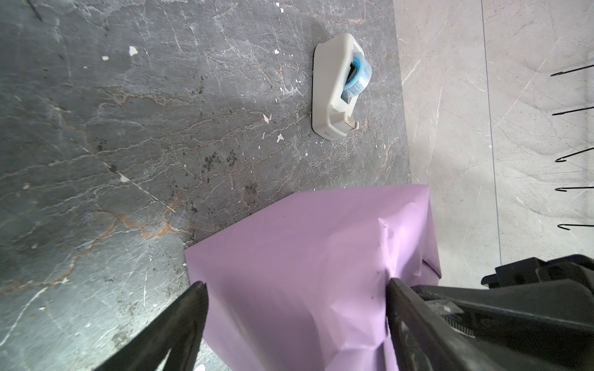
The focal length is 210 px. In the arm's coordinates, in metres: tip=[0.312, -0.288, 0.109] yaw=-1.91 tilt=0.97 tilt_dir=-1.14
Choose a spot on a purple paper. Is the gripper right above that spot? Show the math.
Purple paper: pixel (295, 271)
Going straight down, the gripper lands at: (294, 295)
Error right in the picture ≈ -0.009 m
Error up in the picture ≈ 0.013 m
Picture right, in the arm's axes = (cos(yaw), sin(yaw)) = (cos(-1.91), sin(-1.91)) = (-0.333, -0.943)
Picture up, in the arm's axes = (-sin(yaw), cos(yaw)) = (0.943, -0.333)
Move = error right · picture right + error up · picture up = -0.009 · (-0.333, -0.943) + 0.013 · (0.943, -0.333) = (0.015, 0.004) m
Target = tip + move = (0.312, -0.288) + (0.015, 0.004) = (0.327, -0.284) m
Length of the move = √(0.015² + 0.004²) = 0.016 m
Lined up (within 0.02 m)? 0.016 < 0.02, so yes
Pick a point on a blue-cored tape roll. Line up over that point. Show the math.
Blue-cored tape roll: pixel (359, 75)
Going straight down, the gripper lands at: (294, 295)
Error right in the picture ≈ 0.150 m
Error up in the picture ≈ 0.187 m
Picture right, in the arm's axes = (cos(yaw), sin(yaw)) = (cos(-1.91), sin(-1.91)) = (-0.333, -0.943)
Picture up, in the arm's axes = (-sin(yaw), cos(yaw)) = (0.943, -0.333)
Move = error right · picture right + error up · picture up = 0.150 · (-0.333, -0.943) + 0.187 · (0.943, -0.333) = (0.126, -0.204) m
Target = tip + move = (0.312, -0.288) + (0.126, -0.204) = (0.438, -0.492) m
Length of the move = √(0.126² + (-0.204)²) = 0.240 m
Lined up to begin with (within 0.02 m)? 0.240 ≥ 0.02, so no
